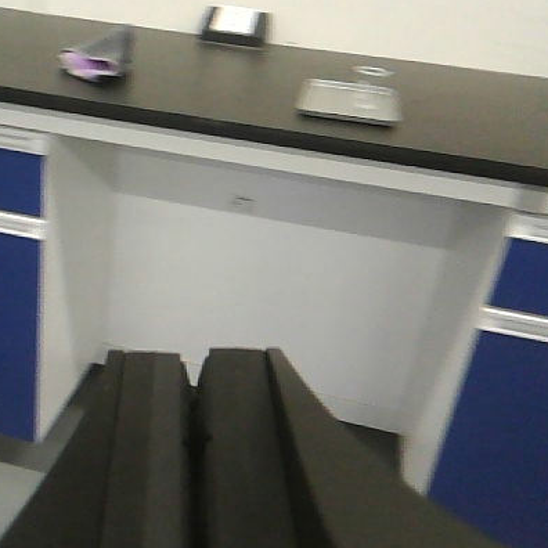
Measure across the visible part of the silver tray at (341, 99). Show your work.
Physical size ≈ 15.9 cm
Endpoints: (299, 94), (399, 108)
Apparent size = sqrt((399 - 299)^2 + (108 - 94)^2) = 101 px
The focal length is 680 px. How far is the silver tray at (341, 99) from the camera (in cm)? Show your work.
Depth = focal length * physical size / apparent size = 680 * 15.9 / 101 = 107.0 cm
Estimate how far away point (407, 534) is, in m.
0.067
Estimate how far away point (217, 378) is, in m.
0.104
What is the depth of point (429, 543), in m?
0.067
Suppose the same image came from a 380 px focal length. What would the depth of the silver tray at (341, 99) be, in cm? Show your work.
Depth = focal length * physical size / apparent size = 380 * 15.9 / 101 = 59.8 cm
